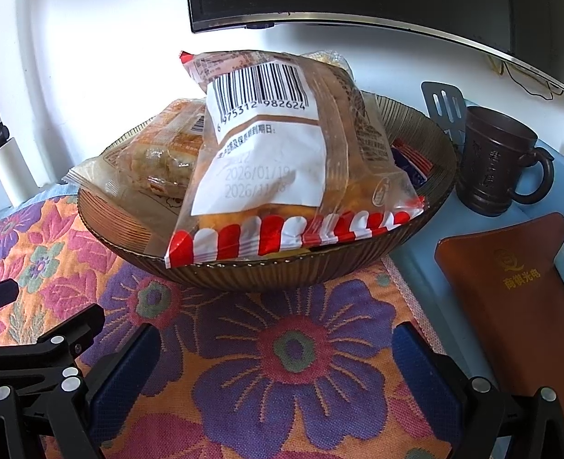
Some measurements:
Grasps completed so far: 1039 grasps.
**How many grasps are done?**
1039 grasps have been completed.

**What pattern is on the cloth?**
It has large purple and pink flowers on an orange background.

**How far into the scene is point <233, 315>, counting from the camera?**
~15.8cm

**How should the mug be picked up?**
Grip it by its handle and keep it upright in case there is something inside.

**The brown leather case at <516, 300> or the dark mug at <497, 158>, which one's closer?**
the brown leather case

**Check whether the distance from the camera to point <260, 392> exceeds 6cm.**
yep

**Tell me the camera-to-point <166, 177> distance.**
~14.5cm

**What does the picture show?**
A bowl of packaged food sits on a colorful floral cloth, with a dark mug and a brown folder to the right and gripper fingers in the foreground.

